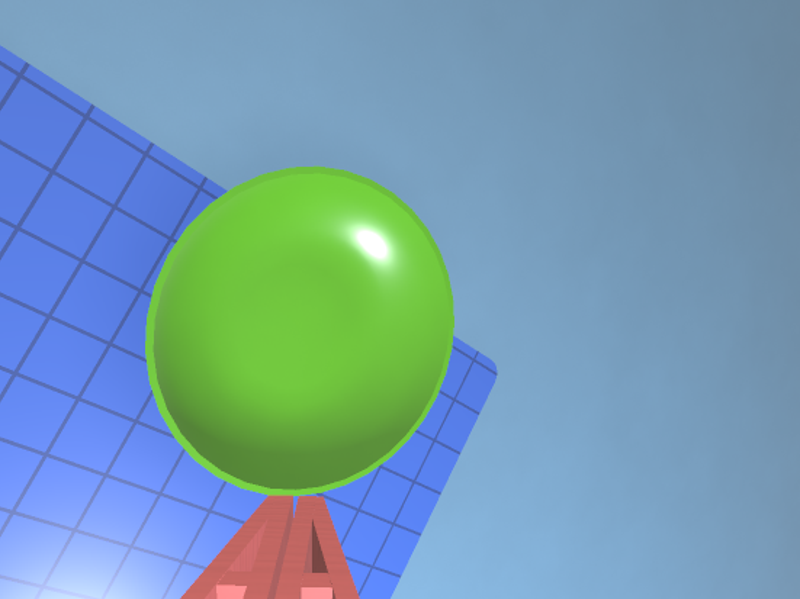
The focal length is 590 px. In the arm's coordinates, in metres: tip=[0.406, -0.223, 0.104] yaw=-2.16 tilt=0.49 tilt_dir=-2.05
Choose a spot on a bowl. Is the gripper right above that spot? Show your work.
Bowl: pixel (299, 331)
Where the gripper would land: (153, 359)
Gap right in the image ≈ 0.070 m
Gap up in the image ≈ 0.003 m
Image right, in the arm's axes = (cos(yaw), sin(yaw)) = (cos(-2.16), sin(-2.16)) = (-0.556, -0.831)
Image up, in the arm's axes = (-sin(yaw), cos(yaw)) = (0.831, -0.556)
Move = gap right × image right + gap up × image up = 0.070 × (-0.556, -0.831) + 0.003 × (0.831, -0.556) = (-0.036, -0.060) m
Target = tip + move = (0.406, -0.223) + (-0.036, -0.060) = (0.370, -0.283) m
Distance to move = √((-0.036)² + (-0.060)²) = 0.070 m
Lined up (within 0.02 m)? 0.070 ≥ 0.02, so no
